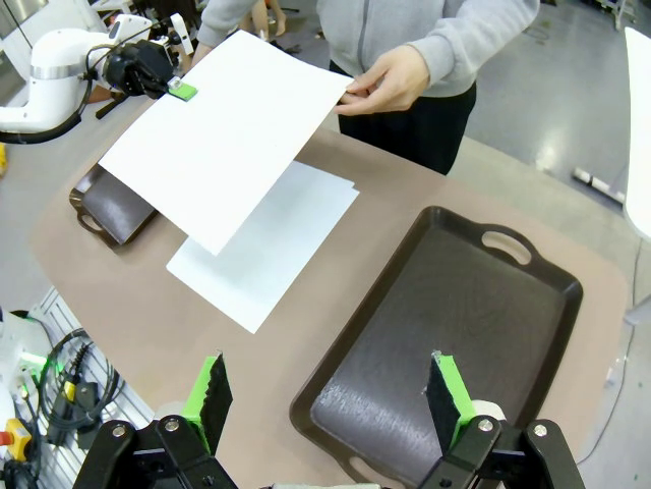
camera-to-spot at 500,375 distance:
44.1cm
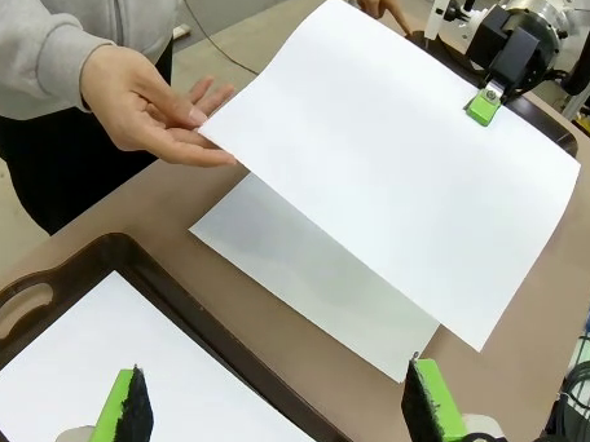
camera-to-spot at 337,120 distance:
39.7cm
